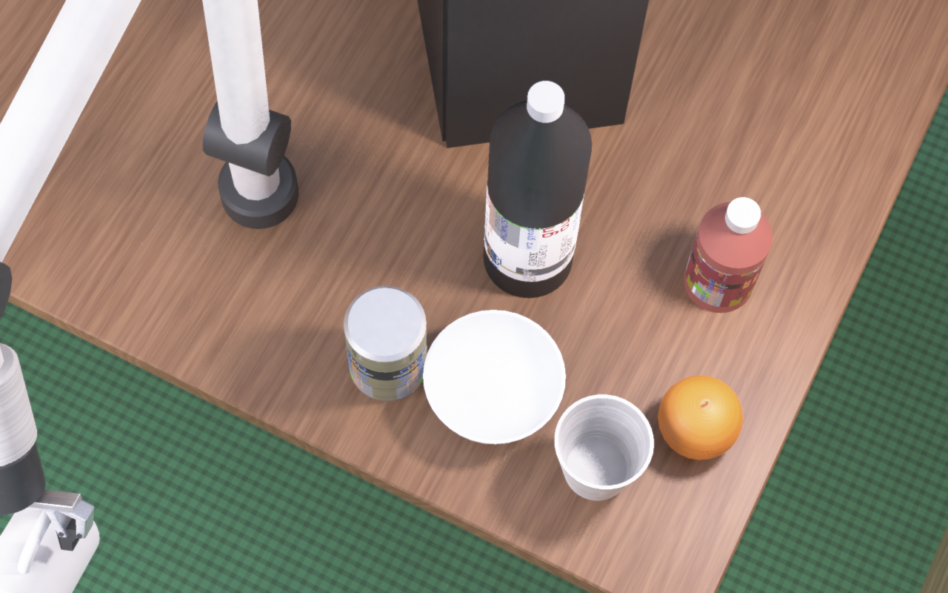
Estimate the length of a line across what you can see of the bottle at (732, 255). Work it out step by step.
True size: about 6.6 cm
Opposite edges: (694, 241), (761, 267)
Apparent size = sqrt((761 - 694)^2 + (267 - 241)^2) = 72 px
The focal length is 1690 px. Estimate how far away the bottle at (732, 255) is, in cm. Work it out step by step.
Depth = focal length * true size / apparent size = 1690 * 6.6 / 72 = 154.9 cm
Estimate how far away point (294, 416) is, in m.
1.594
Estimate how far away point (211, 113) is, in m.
1.548
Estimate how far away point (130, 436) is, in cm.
224.1
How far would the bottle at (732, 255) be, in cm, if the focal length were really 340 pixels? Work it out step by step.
Depth = focal length * true size / apparent size = 340 * 6.6 / 72 = 31.2 cm
